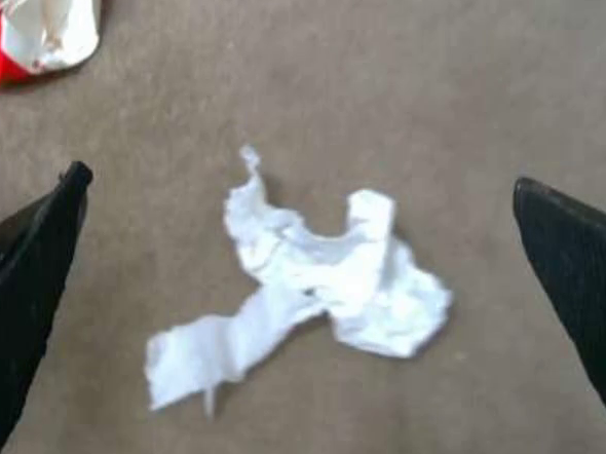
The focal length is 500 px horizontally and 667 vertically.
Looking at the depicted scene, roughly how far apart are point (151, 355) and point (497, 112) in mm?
304

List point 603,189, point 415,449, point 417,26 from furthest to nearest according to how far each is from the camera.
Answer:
1. point 417,26
2. point 603,189
3. point 415,449

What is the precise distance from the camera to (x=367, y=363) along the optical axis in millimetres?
336

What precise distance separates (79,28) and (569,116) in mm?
439

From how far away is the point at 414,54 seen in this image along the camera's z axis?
17.55 inches

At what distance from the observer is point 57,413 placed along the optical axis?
1.096ft

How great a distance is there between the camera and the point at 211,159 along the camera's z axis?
16.22 inches

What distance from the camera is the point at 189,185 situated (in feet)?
1.32

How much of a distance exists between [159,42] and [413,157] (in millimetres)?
258

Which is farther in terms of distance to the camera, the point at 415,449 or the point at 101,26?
the point at 101,26

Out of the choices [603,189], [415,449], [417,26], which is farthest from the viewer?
[417,26]

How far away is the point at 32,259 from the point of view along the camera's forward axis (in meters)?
0.09

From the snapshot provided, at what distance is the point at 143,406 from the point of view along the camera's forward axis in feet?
1.09

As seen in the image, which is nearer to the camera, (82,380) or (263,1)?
(82,380)

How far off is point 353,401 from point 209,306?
0.11 m

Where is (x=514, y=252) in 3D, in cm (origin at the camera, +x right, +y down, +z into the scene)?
(14.6, 1.3, 36.0)

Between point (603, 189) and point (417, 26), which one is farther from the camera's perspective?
point (417, 26)

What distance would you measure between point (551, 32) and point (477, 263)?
0.20 m

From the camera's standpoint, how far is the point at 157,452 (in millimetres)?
320

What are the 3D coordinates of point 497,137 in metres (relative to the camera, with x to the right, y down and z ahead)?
(0.152, -0.053, 0.402)

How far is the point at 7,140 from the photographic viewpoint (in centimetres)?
43.7

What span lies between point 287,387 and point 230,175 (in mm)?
141

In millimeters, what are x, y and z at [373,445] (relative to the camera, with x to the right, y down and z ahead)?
(42, 101, 314)
